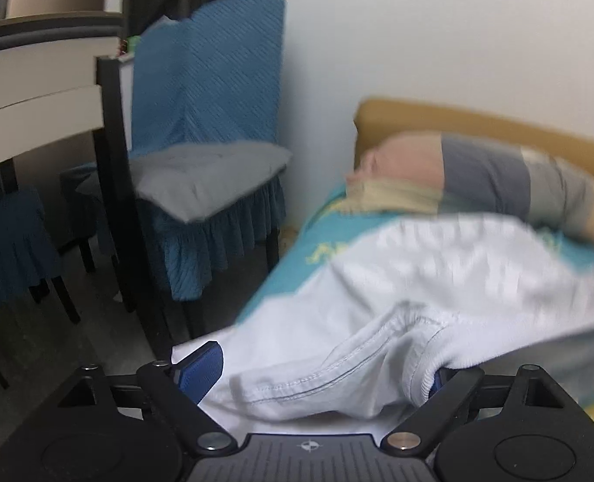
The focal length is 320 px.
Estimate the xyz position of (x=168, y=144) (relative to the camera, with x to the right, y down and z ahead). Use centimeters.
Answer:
(-45.0, -34.4, 103.9)

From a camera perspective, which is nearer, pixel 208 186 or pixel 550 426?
pixel 550 426

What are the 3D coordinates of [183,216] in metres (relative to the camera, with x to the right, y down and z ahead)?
(-0.192, -0.044, 0.525)

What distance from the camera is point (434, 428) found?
2.34 inches

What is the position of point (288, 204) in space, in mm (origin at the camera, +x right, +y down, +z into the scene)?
(-29, -127, 1121)

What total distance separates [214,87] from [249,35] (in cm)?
18.7

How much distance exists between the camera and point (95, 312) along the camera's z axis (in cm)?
87.3

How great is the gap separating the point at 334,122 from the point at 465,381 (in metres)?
0.971

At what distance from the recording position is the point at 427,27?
0.731 metres

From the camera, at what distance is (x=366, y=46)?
826 millimetres

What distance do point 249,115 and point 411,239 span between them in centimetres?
66.7

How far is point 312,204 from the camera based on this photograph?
1.091 metres

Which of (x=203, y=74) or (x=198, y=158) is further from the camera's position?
(x=203, y=74)

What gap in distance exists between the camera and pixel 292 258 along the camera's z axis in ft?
1.322

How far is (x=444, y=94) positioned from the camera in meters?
0.794

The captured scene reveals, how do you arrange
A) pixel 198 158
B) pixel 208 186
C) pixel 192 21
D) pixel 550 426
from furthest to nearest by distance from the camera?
pixel 192 21 → pixel 198 158 → pixel 208 186 → pixel 550 426

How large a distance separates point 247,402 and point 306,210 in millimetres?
976

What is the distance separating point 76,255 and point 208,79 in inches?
38.30

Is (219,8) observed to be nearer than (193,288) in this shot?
No

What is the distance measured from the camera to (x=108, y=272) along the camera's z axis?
42.81 inches

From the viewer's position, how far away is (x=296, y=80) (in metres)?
0.951

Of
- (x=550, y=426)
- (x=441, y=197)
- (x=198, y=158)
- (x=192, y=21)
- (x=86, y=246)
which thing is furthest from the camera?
(x=86, y=246)

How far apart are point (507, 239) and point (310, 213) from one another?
2.817 feet
